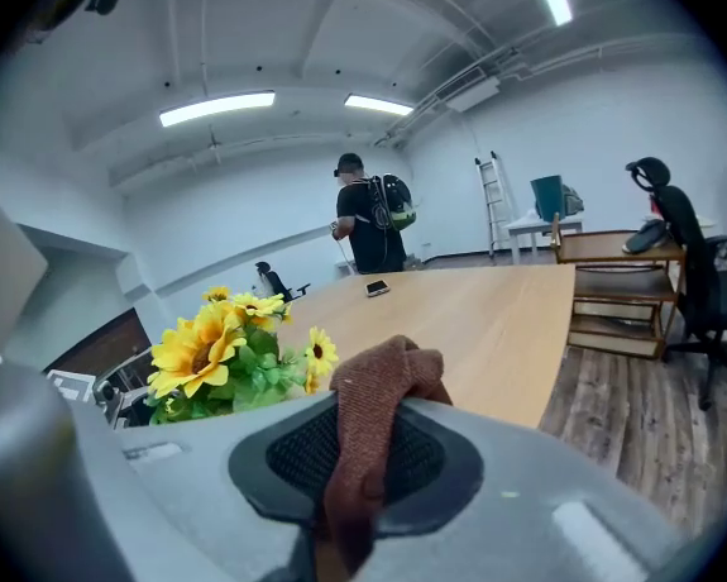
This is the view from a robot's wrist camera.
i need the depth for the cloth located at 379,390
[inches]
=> Estimated at 3.4 inches.
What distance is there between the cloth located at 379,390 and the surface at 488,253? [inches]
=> 169.3 inches
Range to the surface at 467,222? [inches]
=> Depth: 141.5 inches.
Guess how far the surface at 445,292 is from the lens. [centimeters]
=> I'd estimate 48.6 centimeters.
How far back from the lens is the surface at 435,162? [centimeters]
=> It's roughly 363.1 centimeters from the lens.
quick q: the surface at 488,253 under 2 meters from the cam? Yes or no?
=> no
